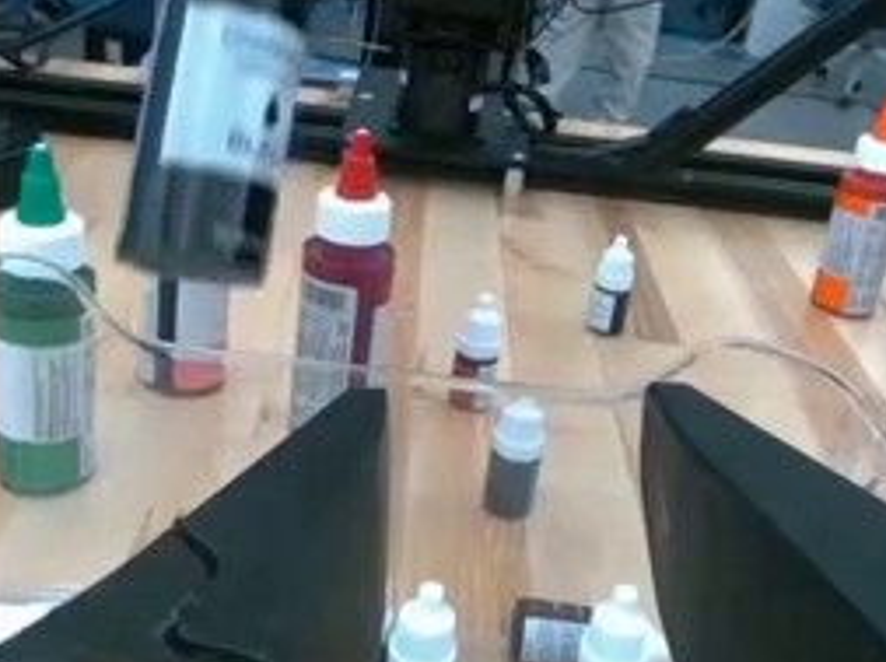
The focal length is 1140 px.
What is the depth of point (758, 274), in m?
0.68
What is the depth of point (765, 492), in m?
0.08
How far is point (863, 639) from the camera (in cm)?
6.4
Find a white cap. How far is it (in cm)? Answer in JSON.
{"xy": [425, 653], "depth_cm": 29.7}
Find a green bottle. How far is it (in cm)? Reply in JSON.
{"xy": [43, 327], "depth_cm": 37.1}
